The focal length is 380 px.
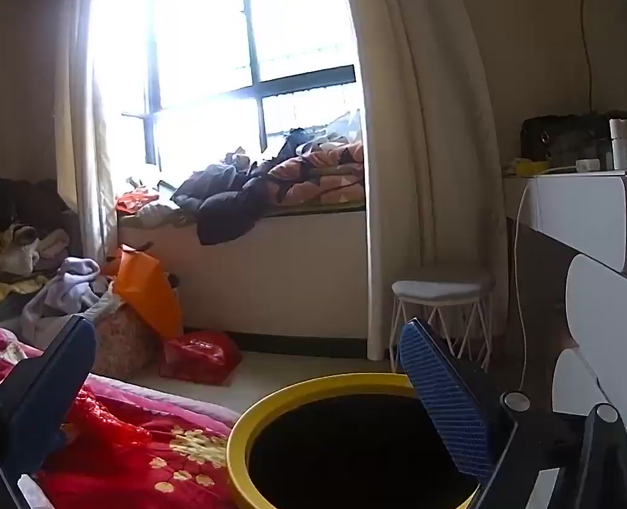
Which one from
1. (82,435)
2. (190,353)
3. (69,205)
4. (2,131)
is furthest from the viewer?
(2,131)

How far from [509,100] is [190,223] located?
1.52 metres

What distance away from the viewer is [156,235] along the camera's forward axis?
70.76 inches

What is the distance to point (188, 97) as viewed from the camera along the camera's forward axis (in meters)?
2.38

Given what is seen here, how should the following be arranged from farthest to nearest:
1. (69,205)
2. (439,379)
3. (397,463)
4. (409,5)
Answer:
(69,205)
(409,5)
(397,463)
(439,379)

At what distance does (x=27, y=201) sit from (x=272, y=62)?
1.72 m

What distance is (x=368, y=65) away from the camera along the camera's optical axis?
117.6cm

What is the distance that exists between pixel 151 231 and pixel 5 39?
2.08 metres

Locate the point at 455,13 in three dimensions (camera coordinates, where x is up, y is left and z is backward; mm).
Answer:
(863, -574, -1115)

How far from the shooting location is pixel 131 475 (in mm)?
287

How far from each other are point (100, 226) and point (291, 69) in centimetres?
149.7

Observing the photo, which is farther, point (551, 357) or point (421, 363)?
point (551, 357)

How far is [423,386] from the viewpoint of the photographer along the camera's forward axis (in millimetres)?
108

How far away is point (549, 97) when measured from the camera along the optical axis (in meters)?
1.17

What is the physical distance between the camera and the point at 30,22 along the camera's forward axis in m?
1.84

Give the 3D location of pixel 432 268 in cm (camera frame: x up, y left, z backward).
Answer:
(-5.6, -42.4, -129.1)

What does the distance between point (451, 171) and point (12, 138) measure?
281.9cm

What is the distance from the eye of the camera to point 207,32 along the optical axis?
2.26 m

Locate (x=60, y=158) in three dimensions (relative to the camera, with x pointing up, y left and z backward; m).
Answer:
(0.519, 1.396, -1.691)

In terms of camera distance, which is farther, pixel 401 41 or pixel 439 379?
pixel 401 41

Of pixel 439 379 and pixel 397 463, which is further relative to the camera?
pixel 397 463

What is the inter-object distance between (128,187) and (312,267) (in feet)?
4.31

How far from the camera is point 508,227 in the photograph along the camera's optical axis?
127.2cm
